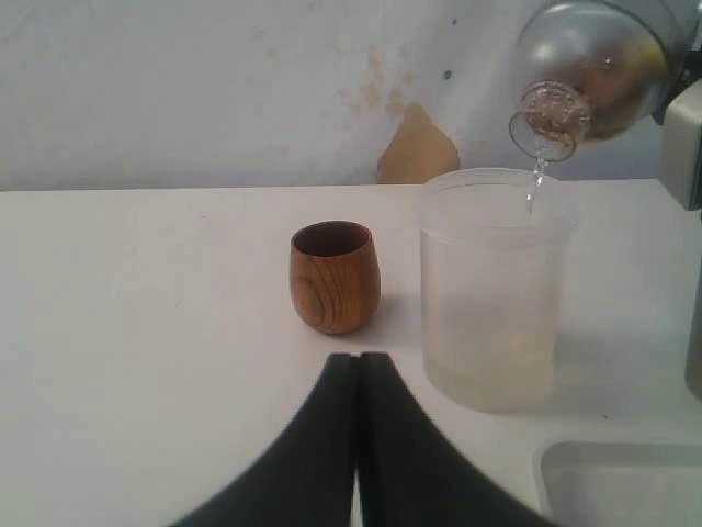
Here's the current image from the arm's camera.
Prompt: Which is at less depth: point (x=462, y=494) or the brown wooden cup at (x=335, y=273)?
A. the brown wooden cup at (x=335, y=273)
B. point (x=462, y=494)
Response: B

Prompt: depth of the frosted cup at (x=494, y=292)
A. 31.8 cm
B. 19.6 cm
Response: A

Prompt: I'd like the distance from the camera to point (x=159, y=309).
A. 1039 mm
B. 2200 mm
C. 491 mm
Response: C

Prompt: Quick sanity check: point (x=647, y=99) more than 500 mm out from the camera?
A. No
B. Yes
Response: A

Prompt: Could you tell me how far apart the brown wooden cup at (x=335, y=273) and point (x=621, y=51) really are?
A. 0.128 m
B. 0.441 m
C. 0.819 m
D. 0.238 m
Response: D

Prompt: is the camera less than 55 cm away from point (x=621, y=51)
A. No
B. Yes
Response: B

